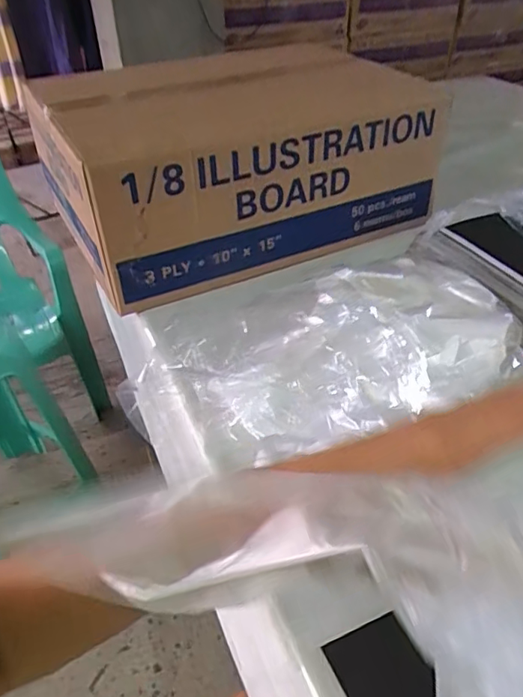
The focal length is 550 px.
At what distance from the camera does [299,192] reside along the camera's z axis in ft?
2.43

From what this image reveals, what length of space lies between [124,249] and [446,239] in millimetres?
448

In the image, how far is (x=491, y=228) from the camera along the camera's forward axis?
2.619 feet

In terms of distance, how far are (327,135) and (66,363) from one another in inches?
61.51

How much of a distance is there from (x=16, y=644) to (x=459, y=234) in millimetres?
737

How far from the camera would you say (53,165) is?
2.556 feet

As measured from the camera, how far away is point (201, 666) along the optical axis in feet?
3.98

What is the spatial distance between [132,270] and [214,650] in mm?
956

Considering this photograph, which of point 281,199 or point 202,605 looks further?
point 281,199

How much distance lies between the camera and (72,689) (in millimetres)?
1149

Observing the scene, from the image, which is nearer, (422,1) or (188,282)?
(188,282)

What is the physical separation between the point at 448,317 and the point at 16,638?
517mm

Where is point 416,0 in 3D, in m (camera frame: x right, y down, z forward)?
(0.502, -1.130, 1.777)

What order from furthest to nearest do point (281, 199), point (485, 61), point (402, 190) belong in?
point (485, 61), point (402, 190), point (281, 199)

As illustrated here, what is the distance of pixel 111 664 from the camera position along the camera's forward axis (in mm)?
1193

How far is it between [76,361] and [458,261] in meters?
1.50

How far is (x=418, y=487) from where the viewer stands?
0.18 metres

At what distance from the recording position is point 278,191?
2.367ft

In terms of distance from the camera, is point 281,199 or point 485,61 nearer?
point 281,199

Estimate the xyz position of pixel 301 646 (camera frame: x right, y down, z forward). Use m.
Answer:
(0.029, 0.215, 0.395)

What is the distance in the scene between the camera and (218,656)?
123.0 cm

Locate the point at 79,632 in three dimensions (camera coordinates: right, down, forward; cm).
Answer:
(-10.1, 15.7, 30.3)

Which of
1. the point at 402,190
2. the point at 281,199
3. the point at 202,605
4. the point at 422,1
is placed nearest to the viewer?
the point at 202,605
